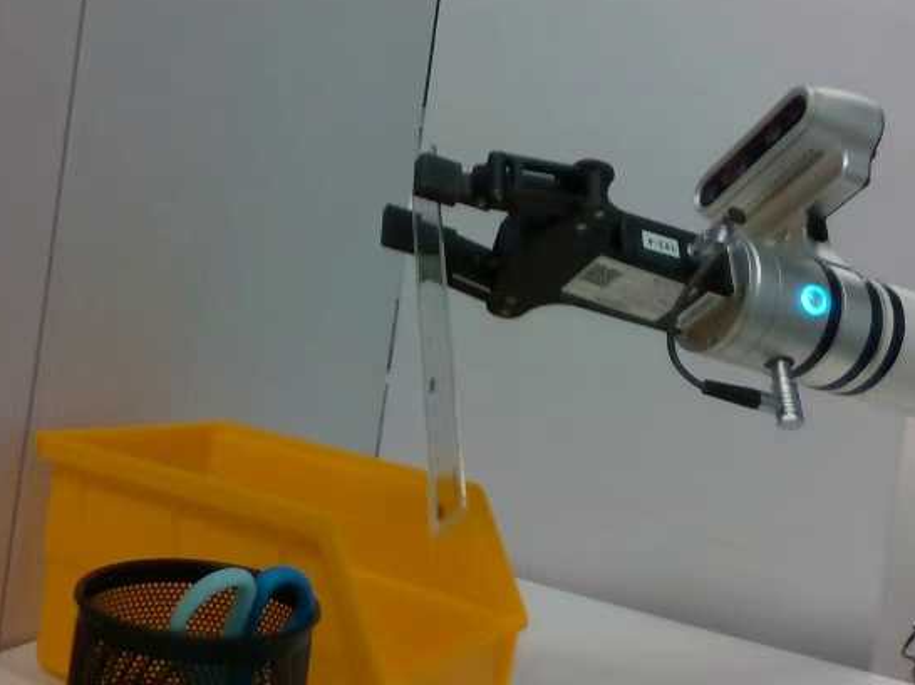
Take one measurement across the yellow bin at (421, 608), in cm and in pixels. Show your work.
True size ≈ 23.0 cm
Edges: (46, 554), (505, 554)
Size in pixels = 505 - 46 = 459 px
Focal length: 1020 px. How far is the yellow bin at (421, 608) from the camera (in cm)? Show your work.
Depth = focal length · true size / size in pixels = 1020 · 23.0 / 459 = 51.1 cm
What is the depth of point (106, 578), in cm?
36.2
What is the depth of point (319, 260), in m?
0.776
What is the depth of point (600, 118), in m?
0.832
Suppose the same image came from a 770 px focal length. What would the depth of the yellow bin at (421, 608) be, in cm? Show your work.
Depth = focal length · true size / size in pixels = 770 · 23.0 / 459 = 38.6 cm
